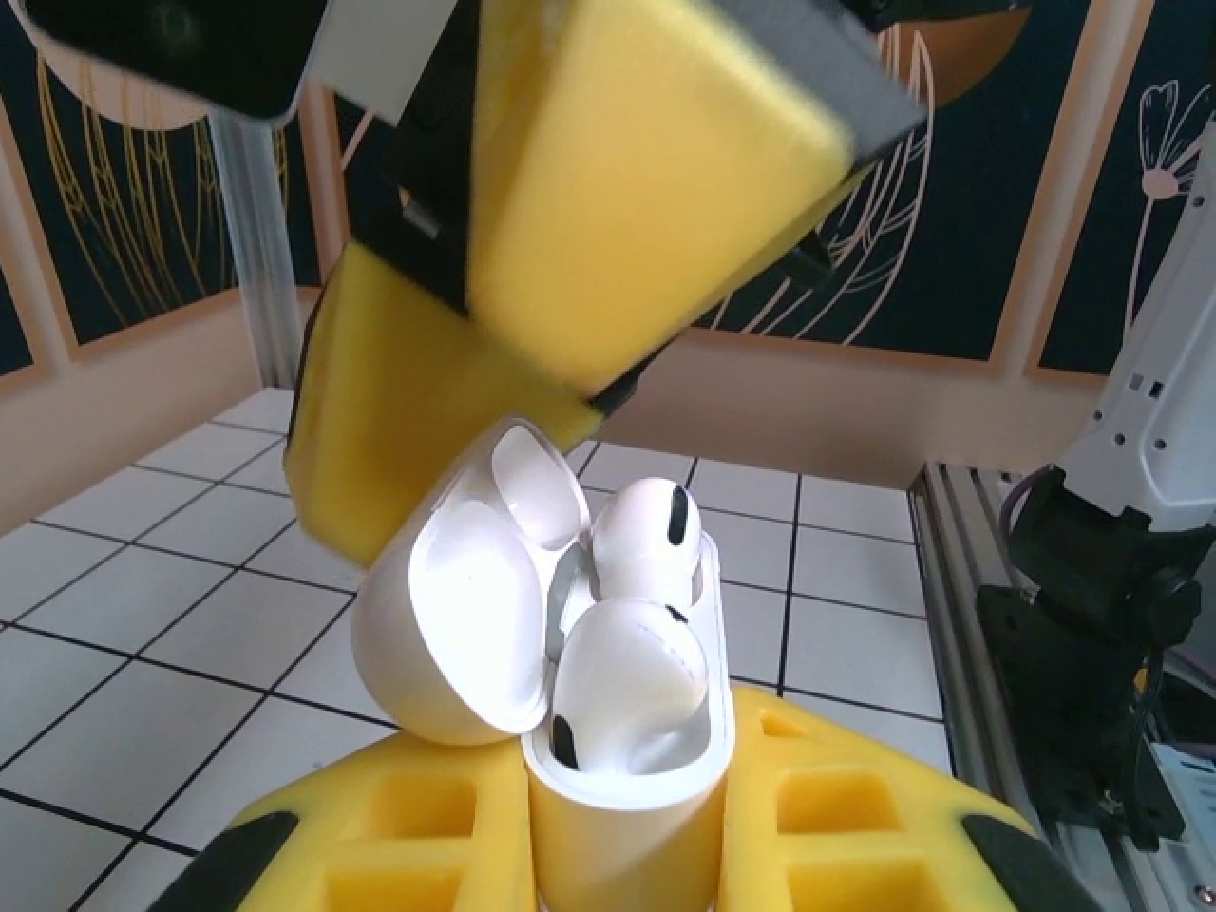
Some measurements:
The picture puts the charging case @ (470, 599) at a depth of 7 cm.
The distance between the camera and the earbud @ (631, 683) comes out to 7 cm.
